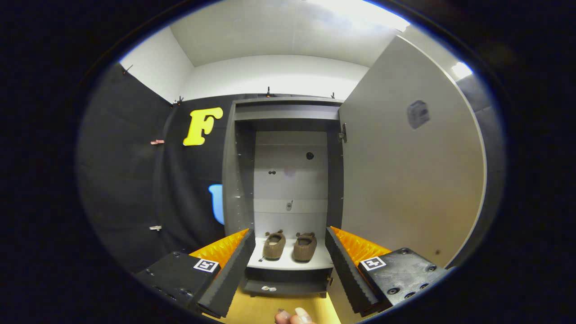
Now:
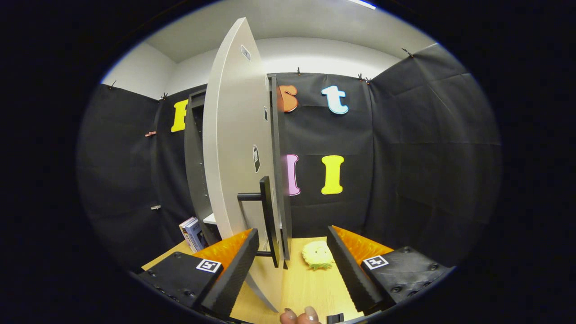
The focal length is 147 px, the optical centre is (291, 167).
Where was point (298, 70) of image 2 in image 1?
[332, 95]
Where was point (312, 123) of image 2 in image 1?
hidden
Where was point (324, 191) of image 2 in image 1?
hidden
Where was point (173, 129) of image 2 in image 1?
[185, 142]
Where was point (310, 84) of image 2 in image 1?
hidden
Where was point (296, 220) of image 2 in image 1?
hidden
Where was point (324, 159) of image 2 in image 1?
hidden
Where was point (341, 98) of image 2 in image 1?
hidden
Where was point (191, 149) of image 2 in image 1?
[228, 172]
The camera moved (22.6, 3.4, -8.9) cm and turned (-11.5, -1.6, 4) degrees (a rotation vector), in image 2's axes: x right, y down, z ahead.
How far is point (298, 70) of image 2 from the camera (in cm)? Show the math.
In image 1: (332, 95)
Lens distortion: too large to triangulate
Depth by eye: about 84.9 cm
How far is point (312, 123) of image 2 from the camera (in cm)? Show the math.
In image 1: hidden, so can't triangulate
Depth by eye: about 88.9 cm
